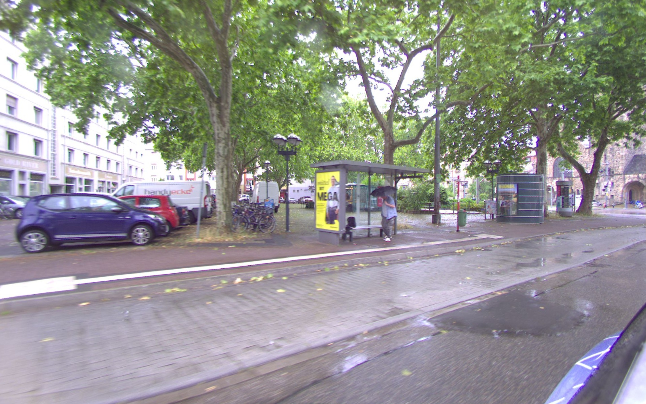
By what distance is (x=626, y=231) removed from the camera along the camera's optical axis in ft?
54.7

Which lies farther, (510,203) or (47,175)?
(47,175)

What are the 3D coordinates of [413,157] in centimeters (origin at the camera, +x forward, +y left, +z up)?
(6503, -1852, 761)

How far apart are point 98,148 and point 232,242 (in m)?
46.5

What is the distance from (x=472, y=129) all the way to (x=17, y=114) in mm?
38038

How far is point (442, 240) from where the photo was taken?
11.6m

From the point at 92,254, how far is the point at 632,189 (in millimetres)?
95206

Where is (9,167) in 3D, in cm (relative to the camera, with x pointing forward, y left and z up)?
(2844, 2632, 250)

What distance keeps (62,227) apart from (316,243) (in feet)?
22.3

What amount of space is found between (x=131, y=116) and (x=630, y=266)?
30959 mm

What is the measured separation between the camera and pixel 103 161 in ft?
159

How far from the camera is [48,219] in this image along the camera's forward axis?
853 centimetres

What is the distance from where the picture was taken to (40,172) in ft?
108

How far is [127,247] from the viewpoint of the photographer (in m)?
8.91

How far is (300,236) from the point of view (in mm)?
11989

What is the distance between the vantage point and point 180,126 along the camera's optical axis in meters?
29.7

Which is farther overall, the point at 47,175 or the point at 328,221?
the point at 47,175

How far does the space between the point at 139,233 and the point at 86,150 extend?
42.3m

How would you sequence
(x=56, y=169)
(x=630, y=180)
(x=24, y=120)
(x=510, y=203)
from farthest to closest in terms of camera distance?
(x=630, y=180)
(x=56, y=169)
(x=24, y=120)
(x=510, y=203)

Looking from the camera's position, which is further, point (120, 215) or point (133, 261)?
point (120, 215)

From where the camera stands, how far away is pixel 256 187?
29.9m

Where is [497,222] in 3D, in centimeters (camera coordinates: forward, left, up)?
(1900, -1019, -132)

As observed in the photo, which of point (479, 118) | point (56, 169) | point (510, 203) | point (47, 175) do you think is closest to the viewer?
point (510, 203)
